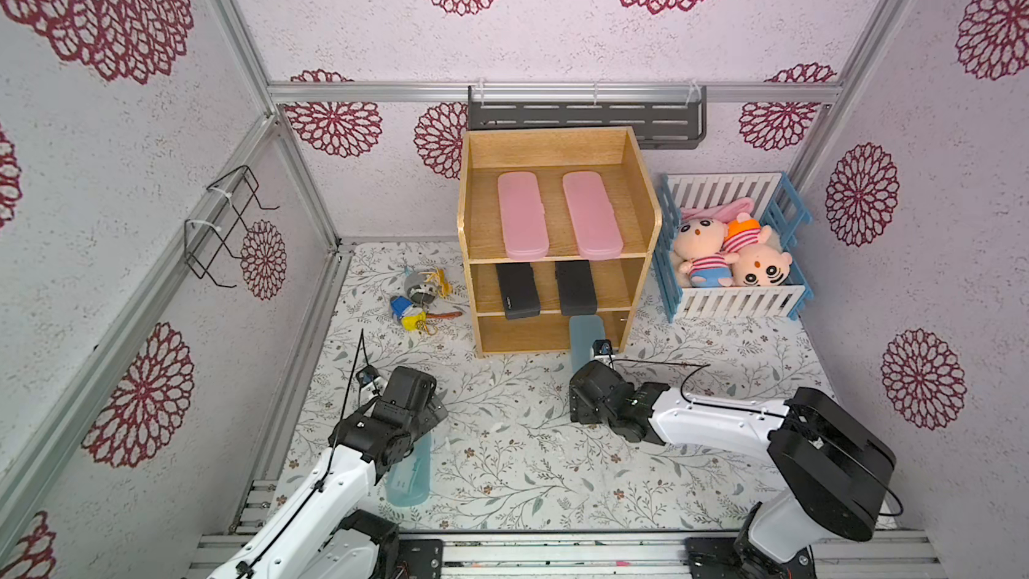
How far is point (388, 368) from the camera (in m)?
0.994
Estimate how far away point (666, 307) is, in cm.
108.0
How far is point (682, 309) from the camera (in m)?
1.046
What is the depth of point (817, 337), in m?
1.073
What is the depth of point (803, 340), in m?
1.037
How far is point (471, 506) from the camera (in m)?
0.821
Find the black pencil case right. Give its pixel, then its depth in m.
(578, 273), 0.925 m
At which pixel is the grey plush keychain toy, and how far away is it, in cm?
(420, 292), 105.7 cm
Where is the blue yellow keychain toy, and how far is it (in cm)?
(413, 318), 103.2 cm
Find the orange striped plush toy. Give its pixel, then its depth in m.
(755, 259), 1.015 m
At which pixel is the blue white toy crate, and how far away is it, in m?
(780, 206), 1.154 m
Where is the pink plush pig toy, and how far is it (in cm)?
(699, 236), 103.1 cm
